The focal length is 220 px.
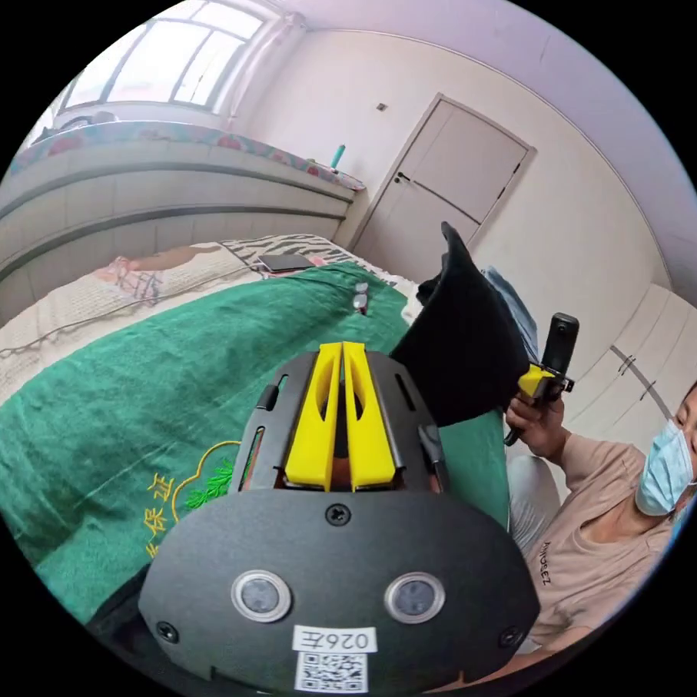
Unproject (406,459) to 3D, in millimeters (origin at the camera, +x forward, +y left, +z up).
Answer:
(65, -19, -37)

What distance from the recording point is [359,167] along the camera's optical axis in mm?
1845

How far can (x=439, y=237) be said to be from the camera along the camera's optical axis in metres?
1.913

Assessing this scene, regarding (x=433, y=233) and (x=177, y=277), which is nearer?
(x=177, y=277)

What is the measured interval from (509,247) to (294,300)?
229.4 centimetres

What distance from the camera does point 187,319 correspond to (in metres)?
0.283

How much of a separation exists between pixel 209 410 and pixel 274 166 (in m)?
1.452

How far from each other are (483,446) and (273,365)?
1.633 feet

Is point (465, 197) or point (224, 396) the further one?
point (465, 197)

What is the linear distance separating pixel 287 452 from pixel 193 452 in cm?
21.2

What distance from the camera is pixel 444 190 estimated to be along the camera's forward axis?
1665 millimetres

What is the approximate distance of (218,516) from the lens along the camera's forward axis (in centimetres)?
4.1

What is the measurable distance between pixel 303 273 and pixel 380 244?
6.309 ft

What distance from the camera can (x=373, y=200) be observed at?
6.450 ft

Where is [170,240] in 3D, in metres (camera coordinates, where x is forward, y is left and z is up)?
(0.785, 0.898, 0.545)

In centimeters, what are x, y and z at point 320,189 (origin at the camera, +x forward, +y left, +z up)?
(151.3, 23.4, 133.3)

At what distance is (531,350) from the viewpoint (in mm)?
540

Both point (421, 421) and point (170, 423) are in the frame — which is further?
point (170, 423)

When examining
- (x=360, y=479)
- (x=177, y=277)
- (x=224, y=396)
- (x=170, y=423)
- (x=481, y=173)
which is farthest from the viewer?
(x=481, y=173)

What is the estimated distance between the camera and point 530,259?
160.7 cm

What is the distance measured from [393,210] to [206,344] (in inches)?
90.84

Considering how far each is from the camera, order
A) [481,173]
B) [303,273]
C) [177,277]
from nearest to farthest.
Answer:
[177,277] < [303,273] < [481,173]

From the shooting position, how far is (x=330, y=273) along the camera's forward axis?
632mm
